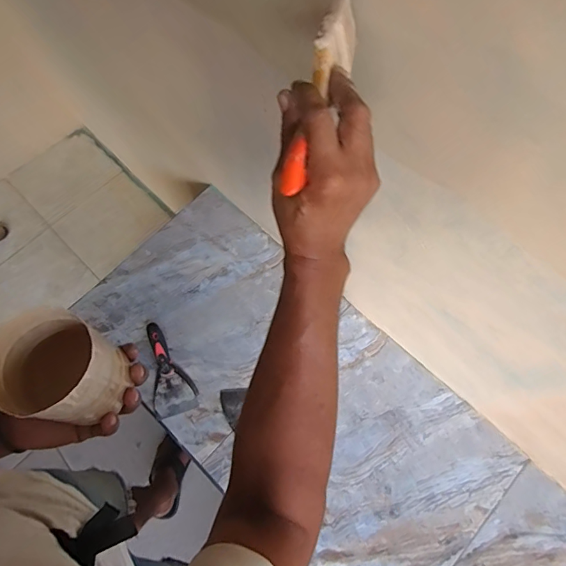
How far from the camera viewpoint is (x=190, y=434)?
0.938 meters

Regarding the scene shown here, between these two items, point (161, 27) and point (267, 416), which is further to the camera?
point (161, 27)

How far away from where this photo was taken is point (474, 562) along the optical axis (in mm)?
840

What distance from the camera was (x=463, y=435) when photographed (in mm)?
924

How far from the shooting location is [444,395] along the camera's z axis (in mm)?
959

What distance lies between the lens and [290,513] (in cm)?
34.1

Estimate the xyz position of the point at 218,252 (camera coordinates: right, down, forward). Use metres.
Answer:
(-0.161, -0.075, 1.080)

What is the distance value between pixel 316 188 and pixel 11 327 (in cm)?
27.3

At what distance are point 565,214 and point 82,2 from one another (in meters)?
1.614

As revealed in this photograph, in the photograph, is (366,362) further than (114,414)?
Yes

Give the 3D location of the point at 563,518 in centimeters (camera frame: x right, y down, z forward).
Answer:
(55.6, 46.7, 86.4)

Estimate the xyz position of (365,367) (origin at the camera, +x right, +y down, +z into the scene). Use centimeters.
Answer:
(18.5, 18.8, 97.4)

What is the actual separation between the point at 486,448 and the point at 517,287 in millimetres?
526

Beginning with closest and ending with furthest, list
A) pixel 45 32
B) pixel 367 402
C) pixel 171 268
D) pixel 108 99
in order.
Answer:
pixel 367 402
pixel 171 268
pixel 45 32
pixel 108 99

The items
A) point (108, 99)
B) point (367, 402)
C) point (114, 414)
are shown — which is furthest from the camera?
point (108, 99)

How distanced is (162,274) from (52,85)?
3.516 feet

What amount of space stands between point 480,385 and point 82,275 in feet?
4.803

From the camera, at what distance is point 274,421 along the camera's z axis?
0.356 meters

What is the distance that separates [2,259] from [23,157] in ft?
1.394

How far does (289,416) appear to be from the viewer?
35.4cm

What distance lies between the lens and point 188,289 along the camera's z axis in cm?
104.8

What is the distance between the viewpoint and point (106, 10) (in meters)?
1.467

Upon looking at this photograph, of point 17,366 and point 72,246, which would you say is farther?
point 72,246
